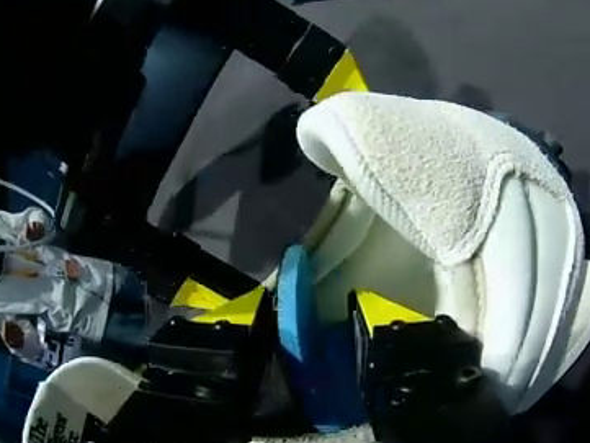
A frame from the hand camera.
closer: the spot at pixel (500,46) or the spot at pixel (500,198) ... The spot at pixel (500,198)
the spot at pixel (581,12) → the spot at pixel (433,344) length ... 19 centimeters
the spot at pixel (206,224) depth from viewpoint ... 47 centimeters
